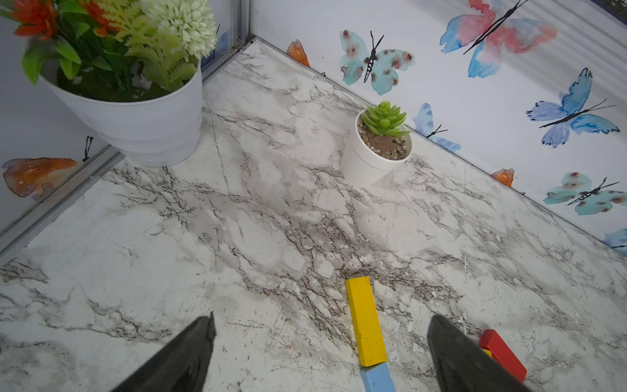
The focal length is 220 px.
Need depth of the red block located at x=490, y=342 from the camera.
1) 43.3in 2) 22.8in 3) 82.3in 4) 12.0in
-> 4)
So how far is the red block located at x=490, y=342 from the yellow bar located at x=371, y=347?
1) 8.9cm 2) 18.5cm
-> 2)
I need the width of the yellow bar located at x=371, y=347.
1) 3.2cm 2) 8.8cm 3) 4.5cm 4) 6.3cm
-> 1)
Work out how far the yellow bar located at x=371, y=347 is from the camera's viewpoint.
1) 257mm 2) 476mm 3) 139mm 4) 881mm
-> 1)
